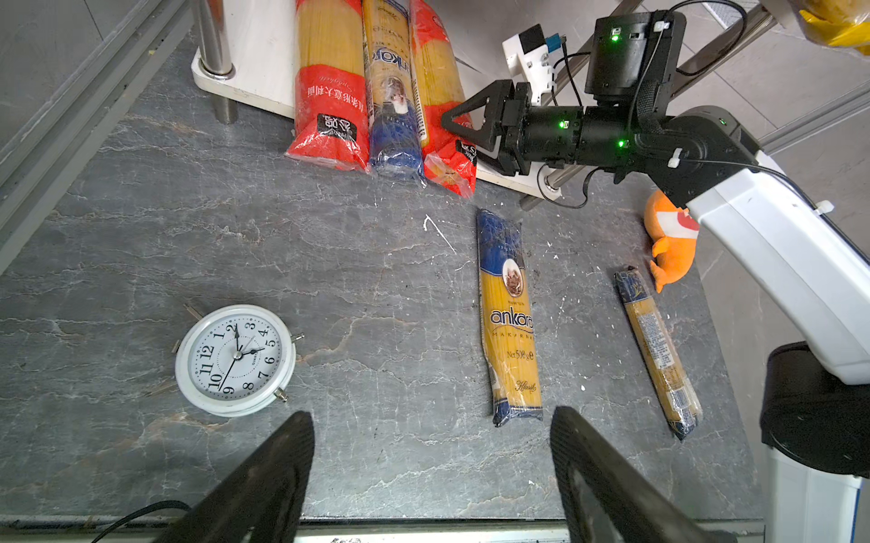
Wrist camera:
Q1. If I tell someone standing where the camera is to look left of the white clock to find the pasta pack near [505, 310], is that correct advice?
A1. No.

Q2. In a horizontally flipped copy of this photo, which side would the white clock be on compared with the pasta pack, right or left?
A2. Right.

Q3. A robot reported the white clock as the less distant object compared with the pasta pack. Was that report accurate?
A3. Yes.

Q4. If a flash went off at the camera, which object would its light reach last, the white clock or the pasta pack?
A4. The pasta pack.

